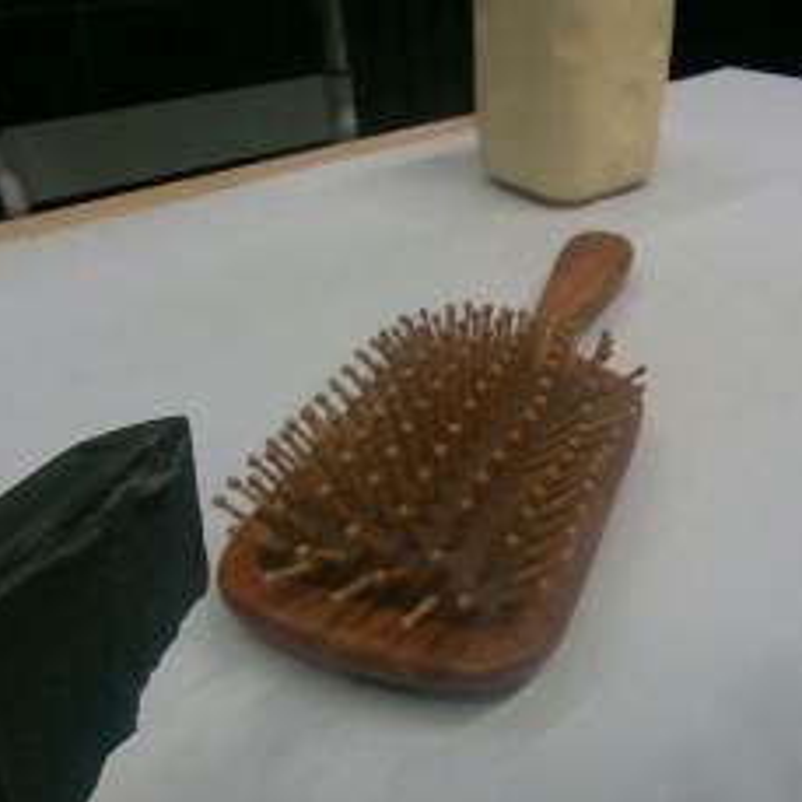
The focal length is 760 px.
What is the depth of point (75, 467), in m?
0.07
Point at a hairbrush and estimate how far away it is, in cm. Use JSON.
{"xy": [418, 502], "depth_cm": 16.9}
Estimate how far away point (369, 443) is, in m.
0.18
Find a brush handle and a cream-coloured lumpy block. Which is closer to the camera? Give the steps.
Brush handle: pixel (593, 260), depth: about 31.1 cm
Cream-coloured lumpy block: pixel (569, 54), depth: about 36.0 cm
Comparison: 31.1 < 36.0
Answer: brush handle
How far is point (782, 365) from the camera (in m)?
0.28
